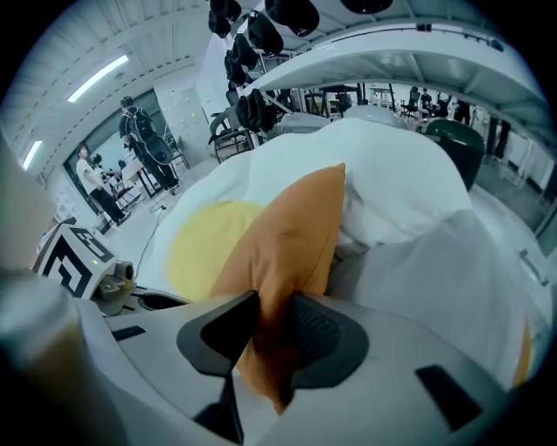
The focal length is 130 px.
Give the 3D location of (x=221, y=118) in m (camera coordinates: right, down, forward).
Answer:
(-0.552, -1.105, 1.060)

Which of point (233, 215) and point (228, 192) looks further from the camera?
point (228, 192)

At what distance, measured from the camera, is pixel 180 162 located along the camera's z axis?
101.91 inches

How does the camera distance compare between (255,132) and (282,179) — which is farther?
(255,132)

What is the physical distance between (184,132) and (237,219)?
11.392 feet

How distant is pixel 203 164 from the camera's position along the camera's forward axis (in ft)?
8.110

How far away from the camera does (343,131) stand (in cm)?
28.8

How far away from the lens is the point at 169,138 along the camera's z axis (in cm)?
222.0

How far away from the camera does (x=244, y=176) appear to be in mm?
499

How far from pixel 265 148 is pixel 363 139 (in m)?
0.383

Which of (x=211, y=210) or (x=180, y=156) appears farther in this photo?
(x=180, y=156)

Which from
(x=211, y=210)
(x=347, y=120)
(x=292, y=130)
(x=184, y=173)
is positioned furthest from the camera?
(x=184, y=173)

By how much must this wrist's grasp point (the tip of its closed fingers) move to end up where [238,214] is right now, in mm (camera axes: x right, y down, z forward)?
(-106, -90, 280)

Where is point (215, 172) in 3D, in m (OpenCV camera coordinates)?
(-0.269, -0.242, 0.533)

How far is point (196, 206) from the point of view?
457 millimetres

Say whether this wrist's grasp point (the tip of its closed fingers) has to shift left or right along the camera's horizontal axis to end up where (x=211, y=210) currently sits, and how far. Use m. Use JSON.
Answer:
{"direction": "left", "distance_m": 0.212}

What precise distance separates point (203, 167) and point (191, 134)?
3.951 ft

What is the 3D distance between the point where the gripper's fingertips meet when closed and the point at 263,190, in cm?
36.9

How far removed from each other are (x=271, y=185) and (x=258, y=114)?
54.1cm

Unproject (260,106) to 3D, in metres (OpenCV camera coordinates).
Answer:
(-0.081, -0.650, 0.560)

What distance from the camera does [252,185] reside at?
1.537 ft

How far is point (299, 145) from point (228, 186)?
304 mm

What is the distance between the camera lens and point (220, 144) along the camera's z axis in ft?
3.309

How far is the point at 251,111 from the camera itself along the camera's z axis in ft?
2.006

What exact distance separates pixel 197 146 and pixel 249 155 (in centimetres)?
311.9

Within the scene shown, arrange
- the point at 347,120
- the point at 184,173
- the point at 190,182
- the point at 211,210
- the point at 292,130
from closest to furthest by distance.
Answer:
the point at 347,120
the point at 211,210
the point at 292,130
the point at 190,182
the point at 184,173
